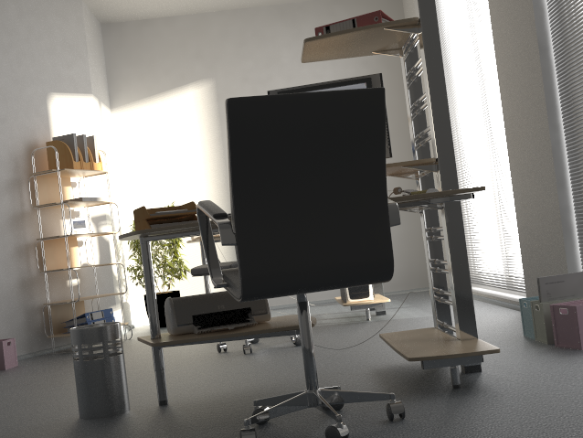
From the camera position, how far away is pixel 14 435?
314 centimetres

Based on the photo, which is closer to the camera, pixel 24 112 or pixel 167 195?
pixel 24 112

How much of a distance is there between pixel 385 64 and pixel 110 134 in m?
2.78

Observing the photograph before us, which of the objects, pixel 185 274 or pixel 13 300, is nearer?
pixel 13 300

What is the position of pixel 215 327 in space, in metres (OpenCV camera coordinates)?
(-0.33, 0.47, 3.48)

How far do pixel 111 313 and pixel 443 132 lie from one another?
3.89 metres

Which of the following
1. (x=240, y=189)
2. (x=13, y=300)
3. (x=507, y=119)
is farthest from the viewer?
(x=13, y=300)

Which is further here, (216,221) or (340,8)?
(340,8)

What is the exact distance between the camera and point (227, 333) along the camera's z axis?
328cm

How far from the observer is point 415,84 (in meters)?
3.80

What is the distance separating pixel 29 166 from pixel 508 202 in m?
3.69

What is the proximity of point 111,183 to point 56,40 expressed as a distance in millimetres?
1429

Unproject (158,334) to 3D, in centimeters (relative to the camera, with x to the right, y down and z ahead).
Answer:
(-56, 49, 342)

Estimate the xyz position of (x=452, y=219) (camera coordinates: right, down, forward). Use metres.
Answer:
(0.66, 0.00, 3.31)

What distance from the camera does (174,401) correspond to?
11.3 ft

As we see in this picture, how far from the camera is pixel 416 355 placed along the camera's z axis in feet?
10.00

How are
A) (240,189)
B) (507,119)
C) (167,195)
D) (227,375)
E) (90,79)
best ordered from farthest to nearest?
(167,195), (90,79), (507,119), (227,375), (240,189)

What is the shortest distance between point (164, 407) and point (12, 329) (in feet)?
10.0

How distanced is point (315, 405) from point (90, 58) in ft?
17.9

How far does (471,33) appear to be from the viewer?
603 centimetres

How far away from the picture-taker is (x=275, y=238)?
2.42m

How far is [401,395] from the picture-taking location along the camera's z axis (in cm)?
302

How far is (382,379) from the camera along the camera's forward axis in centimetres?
341
